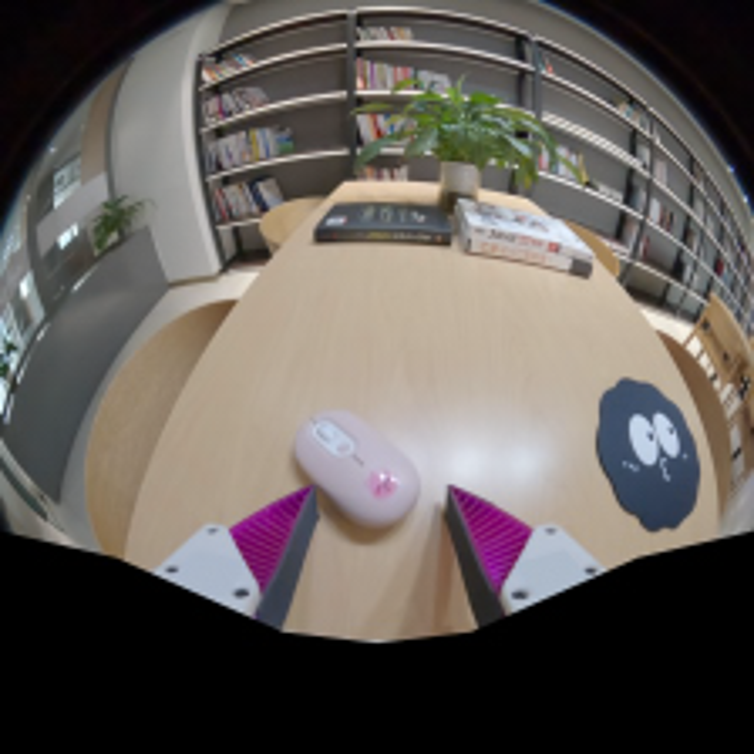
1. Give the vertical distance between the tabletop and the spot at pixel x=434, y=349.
0.0 centimetres
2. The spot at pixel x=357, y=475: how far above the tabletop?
3.3 centimetres
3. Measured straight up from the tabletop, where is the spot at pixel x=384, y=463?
3.5 centimetres
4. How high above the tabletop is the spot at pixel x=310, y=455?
2.3 centimetres
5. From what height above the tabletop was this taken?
20.9 centimetres
